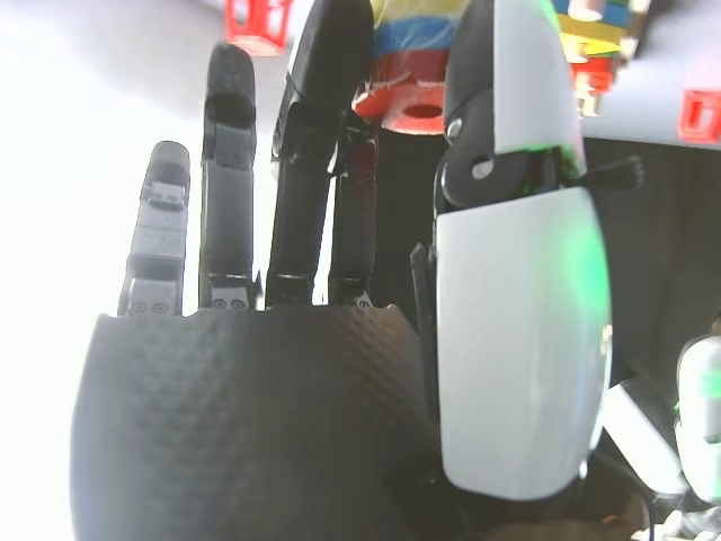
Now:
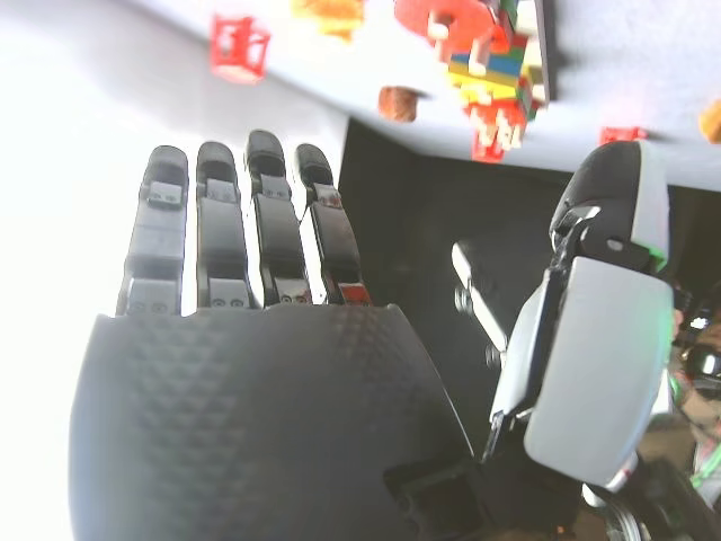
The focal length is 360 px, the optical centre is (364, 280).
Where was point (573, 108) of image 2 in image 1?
[661, 66]
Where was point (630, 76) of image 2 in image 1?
out of view
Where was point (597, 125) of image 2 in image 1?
[684, 88]
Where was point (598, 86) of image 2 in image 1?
[705, 35]
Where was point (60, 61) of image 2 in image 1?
[58, 45]
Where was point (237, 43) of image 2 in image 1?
[254, 8]
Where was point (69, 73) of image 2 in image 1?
[69, 59]
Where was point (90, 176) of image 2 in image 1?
[103, 174]
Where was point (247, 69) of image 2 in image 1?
[267, 40]
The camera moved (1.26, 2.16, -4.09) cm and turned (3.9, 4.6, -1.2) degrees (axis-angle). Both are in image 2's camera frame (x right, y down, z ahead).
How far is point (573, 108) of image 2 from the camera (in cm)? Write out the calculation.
In image 1: (661, 66)
Lens distortion: too large to triangulate
Estimated depth ≈ 35.2 cm
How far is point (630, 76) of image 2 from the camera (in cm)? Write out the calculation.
In image 1: out of view, so can't triangulate
Estimated depth ≈ 26.1 cm
